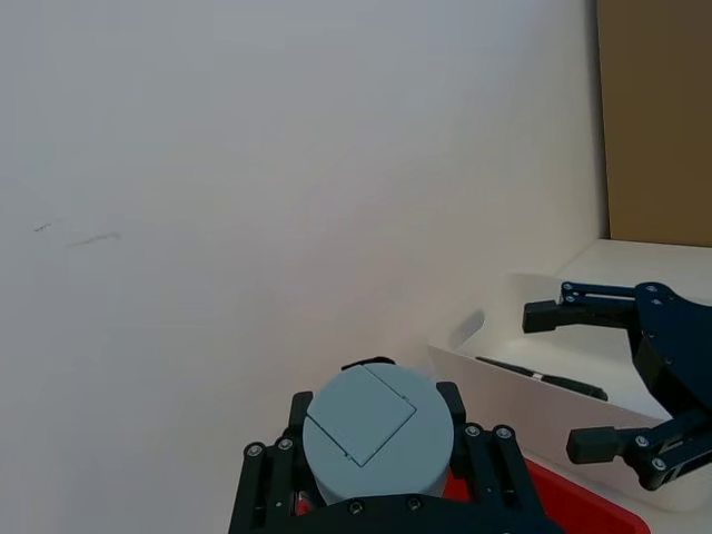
Measured from the camera, point [516, 500] is 14.1 centimetres away.
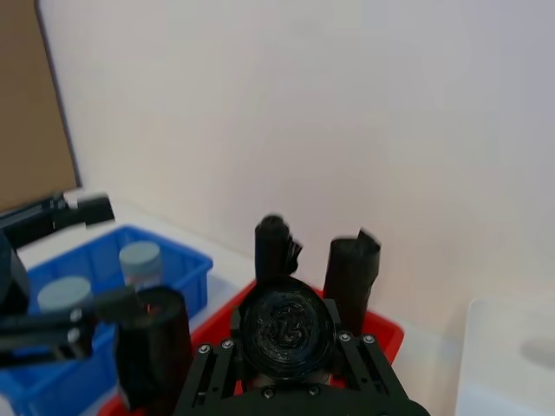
Measured from the camera, point [200, 38] is 48.3 centimetres away.
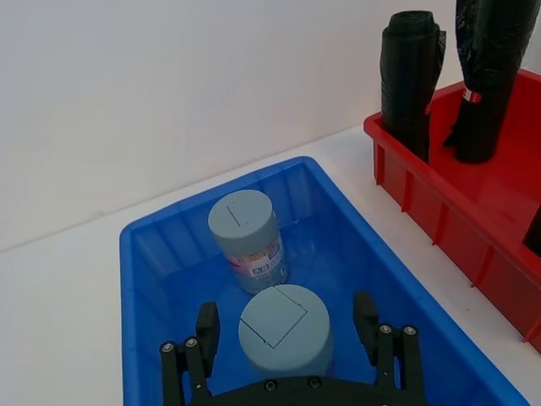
Measured from the camera, point [51, 378] is 26.8 centimetres away.
